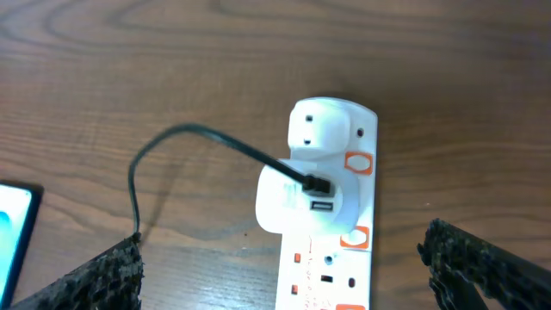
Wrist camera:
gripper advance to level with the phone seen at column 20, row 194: 0.184 m.
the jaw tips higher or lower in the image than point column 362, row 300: Higher.
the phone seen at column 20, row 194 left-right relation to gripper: Left.
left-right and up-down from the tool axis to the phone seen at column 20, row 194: 0.279 m left; 0.096 m down.
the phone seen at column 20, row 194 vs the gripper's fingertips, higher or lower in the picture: Higher.
